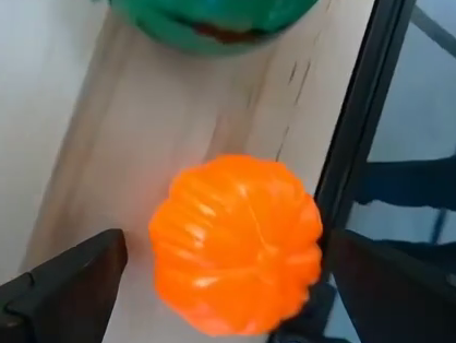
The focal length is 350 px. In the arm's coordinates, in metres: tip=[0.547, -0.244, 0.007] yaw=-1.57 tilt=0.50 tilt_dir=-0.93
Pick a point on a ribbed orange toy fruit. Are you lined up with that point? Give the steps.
Ribbed orange toy fruit: pixel (236, 224)
Going straight down, the gripper lands at: (234, 246)
Error right in the picture ≈ -0.008 m
Error up in the picture ≈ 0.010 m
Picture right, in the arm's axes = (cos(yaw), sin(yaw)) = (cos(-1.57), sin(-1.57)) = (0.001, -1.000)
Picture up, in the arm's axes = (-sin(yaw), cos(yaw)) = (1.000, 0.001)
Move = error right × picture right + error up × picture up = -0.008 × (0.001, -1.000) + 0.010 × (1.000, 0.001) = (0.010, 0.008) m
Target = tip + move = (0.547, -0.244) + (0.010, 0.008) = (0.557, -0.236) m
Length of the move = √(0.010² + 0.008²) = 0.013 m
Lined up (within 0.02 m)? 0.013 < 0.02, so yes
